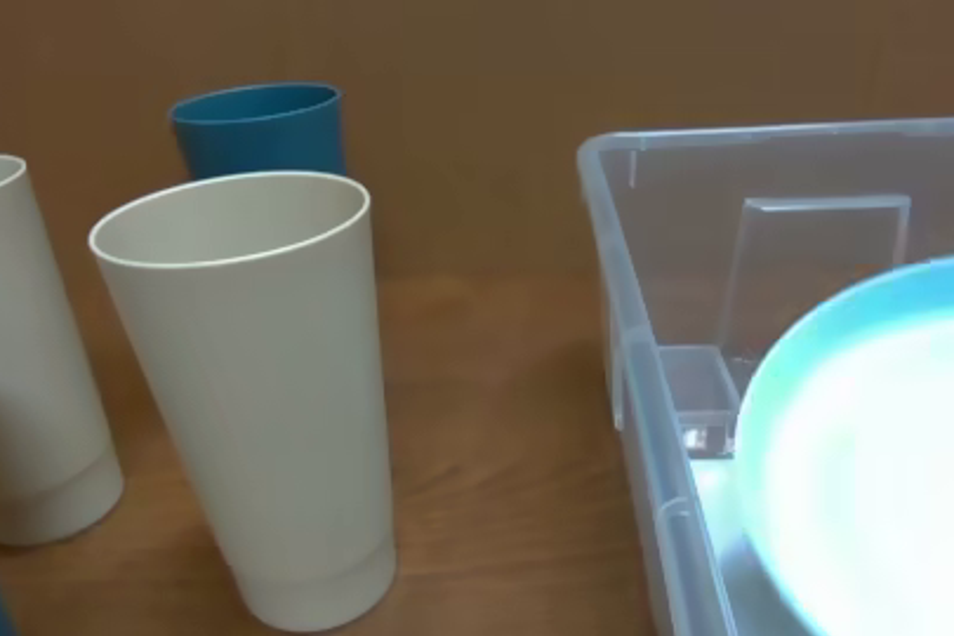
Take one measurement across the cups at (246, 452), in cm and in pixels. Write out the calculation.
Actual size ≈ 17.3 cm
Endpoints: (227, 178), (259, 618)
Size in the image = sqrt((259 - 227)^2 + (618 - 178)^2) = 441 px
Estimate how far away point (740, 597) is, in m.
0.294
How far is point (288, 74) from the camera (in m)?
0.535
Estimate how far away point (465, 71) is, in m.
0.528
